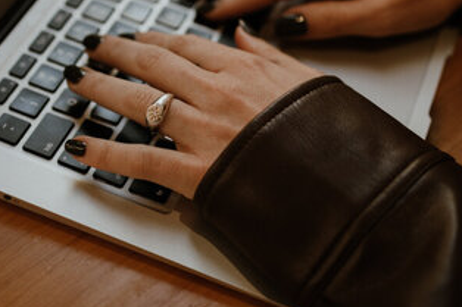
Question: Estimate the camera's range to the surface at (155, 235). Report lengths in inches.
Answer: Approximately 17.3 in.

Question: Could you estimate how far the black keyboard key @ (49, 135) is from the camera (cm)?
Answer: That's 46.1 cm.

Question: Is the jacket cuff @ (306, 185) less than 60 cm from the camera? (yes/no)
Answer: yes

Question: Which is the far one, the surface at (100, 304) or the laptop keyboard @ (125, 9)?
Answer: The more distant is the laptop keyboard @ (125, 9).

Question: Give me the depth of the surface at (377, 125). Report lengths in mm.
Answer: The surface at (377, 125) sits about 430 mm away.

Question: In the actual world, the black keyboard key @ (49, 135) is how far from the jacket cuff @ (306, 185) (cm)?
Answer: About 14.6 cm.

